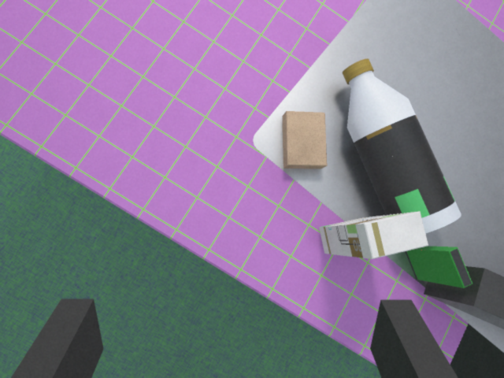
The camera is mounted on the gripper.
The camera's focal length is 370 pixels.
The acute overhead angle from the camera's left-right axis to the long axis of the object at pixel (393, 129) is 67°.
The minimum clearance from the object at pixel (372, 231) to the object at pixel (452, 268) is 43 millimeters.
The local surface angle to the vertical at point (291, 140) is 88°.
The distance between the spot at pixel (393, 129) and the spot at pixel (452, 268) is 142 millimeters.
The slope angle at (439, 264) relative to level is 90°.
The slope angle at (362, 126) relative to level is 64°.
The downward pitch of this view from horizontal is 78°.
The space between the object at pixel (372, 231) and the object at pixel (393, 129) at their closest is 15 millimeters.
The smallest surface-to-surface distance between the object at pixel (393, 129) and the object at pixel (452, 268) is 20 millimeters.
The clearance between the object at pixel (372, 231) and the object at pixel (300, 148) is 62 millimeters.
